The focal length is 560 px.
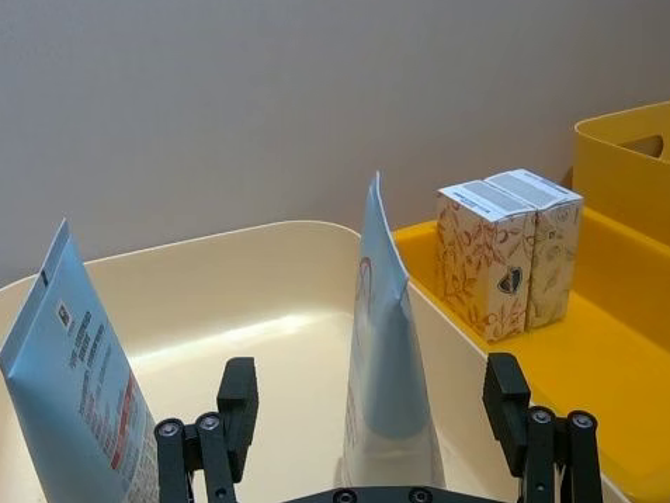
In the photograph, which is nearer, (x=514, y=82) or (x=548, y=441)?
(x=548, y=441)

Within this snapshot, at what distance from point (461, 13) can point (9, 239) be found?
34.0 cm

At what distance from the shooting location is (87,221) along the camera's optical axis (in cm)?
36.6

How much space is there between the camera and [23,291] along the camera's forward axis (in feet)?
1.169

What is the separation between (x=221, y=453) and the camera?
148 millimetres

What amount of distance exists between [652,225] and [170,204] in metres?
0.343

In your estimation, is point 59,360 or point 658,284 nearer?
point 59,360

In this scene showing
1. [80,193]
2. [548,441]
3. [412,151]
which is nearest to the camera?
[548,441]

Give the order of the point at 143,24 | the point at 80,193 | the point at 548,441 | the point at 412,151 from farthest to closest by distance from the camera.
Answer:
the point at 412,151
the point at 80,193
the point at 143,24
the point at 548,441

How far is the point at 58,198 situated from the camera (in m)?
0.353

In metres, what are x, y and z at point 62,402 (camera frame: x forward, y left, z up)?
(0.149, 0.073, -0.041)

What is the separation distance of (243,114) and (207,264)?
0.108 metres

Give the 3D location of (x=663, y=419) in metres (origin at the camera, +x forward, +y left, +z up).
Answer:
(0.317, -0.196, -0.100)

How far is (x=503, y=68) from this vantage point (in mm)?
428

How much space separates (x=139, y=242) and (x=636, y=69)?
43.6cm

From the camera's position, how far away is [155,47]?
1.103 feet

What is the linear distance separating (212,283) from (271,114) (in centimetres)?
12.7

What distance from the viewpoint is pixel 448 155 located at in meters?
0.445

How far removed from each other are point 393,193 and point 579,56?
0.190 meters

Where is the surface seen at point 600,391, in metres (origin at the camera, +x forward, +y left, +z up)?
(0.340, -0.168, -0.088)

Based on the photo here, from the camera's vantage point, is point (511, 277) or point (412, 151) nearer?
point (511, 277)

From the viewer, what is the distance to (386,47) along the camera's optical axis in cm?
38.7

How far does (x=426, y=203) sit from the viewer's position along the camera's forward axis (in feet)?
1.496
